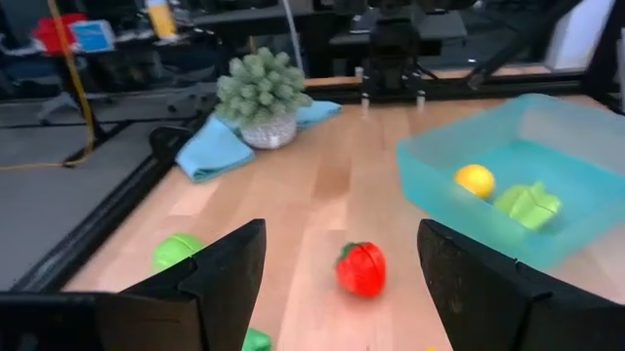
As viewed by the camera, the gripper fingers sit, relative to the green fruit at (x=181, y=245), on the right.
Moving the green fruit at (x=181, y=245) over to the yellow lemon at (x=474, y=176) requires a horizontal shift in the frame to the right.
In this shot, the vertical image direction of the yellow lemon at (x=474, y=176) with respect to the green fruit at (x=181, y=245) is up.
